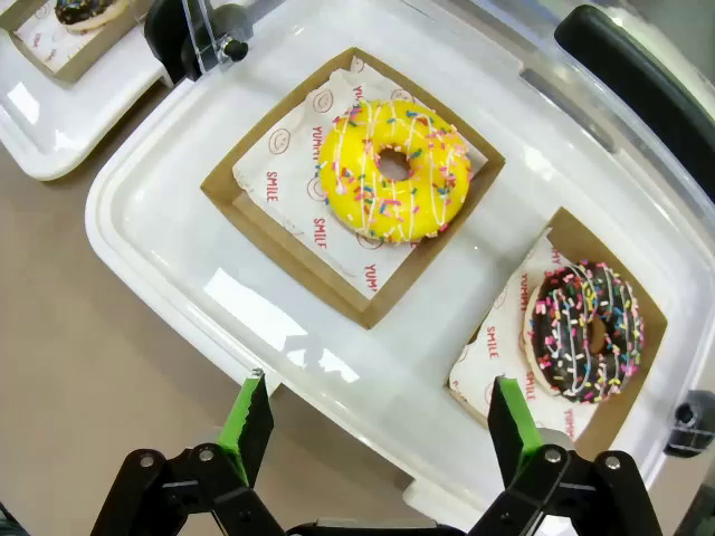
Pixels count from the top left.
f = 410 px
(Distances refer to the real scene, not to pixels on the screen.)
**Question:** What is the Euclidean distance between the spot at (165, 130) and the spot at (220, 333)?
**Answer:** 5.5in.

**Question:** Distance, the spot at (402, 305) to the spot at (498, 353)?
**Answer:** 2.7in.

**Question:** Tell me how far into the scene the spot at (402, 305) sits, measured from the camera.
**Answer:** 9.8in.

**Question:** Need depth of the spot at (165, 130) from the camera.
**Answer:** 9.3in.

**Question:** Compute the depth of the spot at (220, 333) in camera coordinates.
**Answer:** 8.6in.

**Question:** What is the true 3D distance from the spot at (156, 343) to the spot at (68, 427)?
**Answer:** 3.9in.

